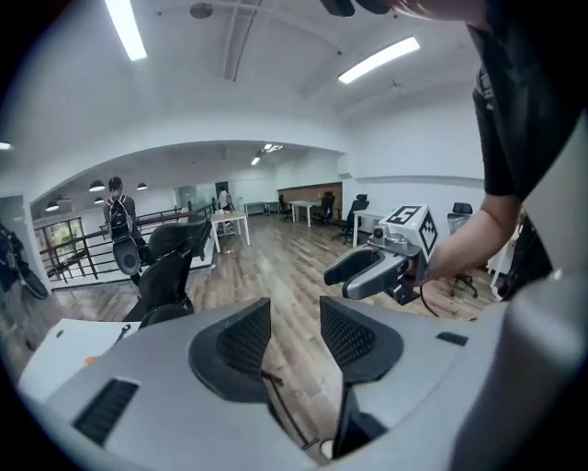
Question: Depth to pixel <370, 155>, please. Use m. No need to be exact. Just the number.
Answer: 2.62

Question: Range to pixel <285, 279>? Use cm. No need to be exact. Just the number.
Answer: 189

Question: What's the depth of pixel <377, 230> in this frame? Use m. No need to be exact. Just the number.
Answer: 0.23

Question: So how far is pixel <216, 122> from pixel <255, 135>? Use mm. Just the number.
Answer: 756

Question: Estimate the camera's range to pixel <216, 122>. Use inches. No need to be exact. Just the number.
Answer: 73

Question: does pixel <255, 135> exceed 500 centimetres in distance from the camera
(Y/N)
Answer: N.

